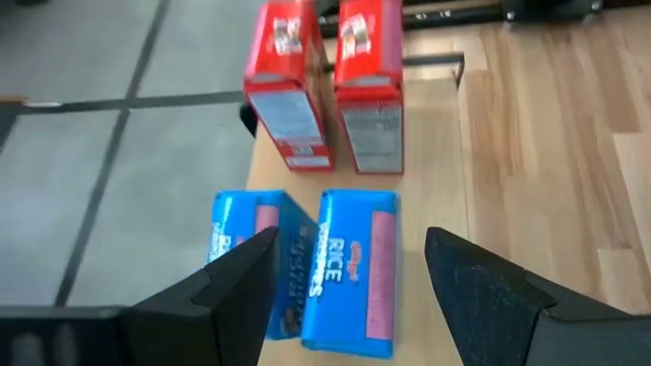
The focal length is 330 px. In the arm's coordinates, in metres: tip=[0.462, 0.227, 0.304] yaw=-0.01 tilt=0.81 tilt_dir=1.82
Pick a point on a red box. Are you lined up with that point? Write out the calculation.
Red box: at (369, 45)
Spot straight below the gripper: (373, 264)
Error right in the image ~ 0.005 m
Error up in the image ~ 0.122 m
Image right, in the arm's axes = (cos(yaw), sin(yaw)) = (cos(-0.01), sin(-0.01)) = (1.000, -0.010)
Image up, in the arm's axes = (-sin(yaw), cos(yaw)) = (0.010, 1.000)
Move = error right * image right + error up * image up = 0.005 * (1.000, -0.010) + 0.122 * (0.010, 1.000) = (0.006, 0.122) m
Target = tip + move = (0.462, 0.227) + (0.006, 0.122) = (0.468, 0.349) m
Distance to move = sqrt(0.006**2 + 0.122**2) = 0.122 m
Lined up (within 0.02 m)? 0.122 >= 0.02, so no
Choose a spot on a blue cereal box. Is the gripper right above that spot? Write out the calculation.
Blue cereal box: at (351, 291)
Spot straight below the gripper: (373, 264)
Error right in the image ~ -0.010 m
Error up in the image ~ -0.011 m
Image right, in the arm's axes = (cos(yaw), sin(yaw)) = (cos(-0.01), sin(-0.01)) = (1.000, -0.010)
Image up, in the arm's axes = (-sin(yaw), cos(yaw)) = (0.010, 1.000)
Move = error right * image right + error up * image up = -0.010 * (1.000, -0.010) + (-0.011) * (0.010, 1.000) = (-0.010, -0.011) m
Target = tip + move = (0.462, 0.227) + (-0.010, -0.011) = (0.452, 0.216) m
Distance to move = sqrt((-0.010)**2 + (-0.011)**2) = 0.015 m
Lined up (within 0.02 m)? 0.015 < 0.02, so yes
